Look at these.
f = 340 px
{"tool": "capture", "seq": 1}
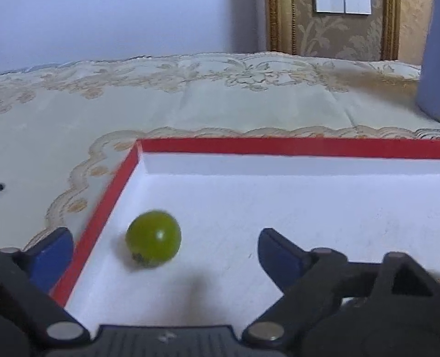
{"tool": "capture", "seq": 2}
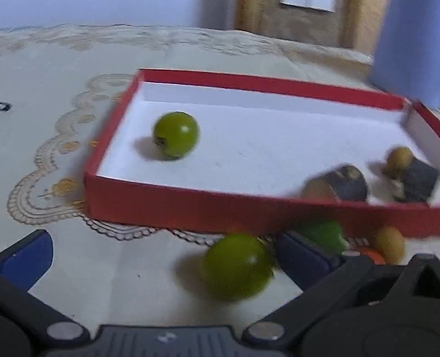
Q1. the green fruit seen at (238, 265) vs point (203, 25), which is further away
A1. From the camera's viewpoint, the farther of the green fruit seen at (238, 265) and point (203, 25) is point (203, 25).

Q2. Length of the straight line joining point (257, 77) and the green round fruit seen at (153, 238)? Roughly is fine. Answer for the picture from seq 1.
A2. Between point (257, 77) and the green round fruit seen at (153, 238), the distance is 36 centimeters.

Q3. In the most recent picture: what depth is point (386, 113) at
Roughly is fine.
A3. The depth of point (386, 113) is 36 centimeters.

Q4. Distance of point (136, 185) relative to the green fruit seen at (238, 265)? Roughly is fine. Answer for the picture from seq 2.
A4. distance from the green fruit seen at (238, 265) to point (136, 185) is roughly 7 centimeters

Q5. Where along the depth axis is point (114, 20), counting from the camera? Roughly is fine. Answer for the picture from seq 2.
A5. From the look of it, point (114, 20) is 87 centimeters from the camera.

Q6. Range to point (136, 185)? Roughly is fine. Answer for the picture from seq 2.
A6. The depth of point (136, 185) is 18 centimeters.

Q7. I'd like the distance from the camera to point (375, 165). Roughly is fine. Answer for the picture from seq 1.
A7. From where the picture was taken, point (375, 165) is about 28 centimeters away.

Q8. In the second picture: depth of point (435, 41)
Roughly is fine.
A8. Measured from the camera, point (435, 41) is 40 centimeters away.

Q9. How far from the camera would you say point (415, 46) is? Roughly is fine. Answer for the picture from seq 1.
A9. Along the camera's viewing axis, point (415, 46) is 90 centimeters out.

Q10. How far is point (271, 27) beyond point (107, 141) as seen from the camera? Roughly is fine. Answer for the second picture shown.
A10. From the viewpoint, point (271, 27) is farther than point (107, 141) by approximately 68 centimeters.

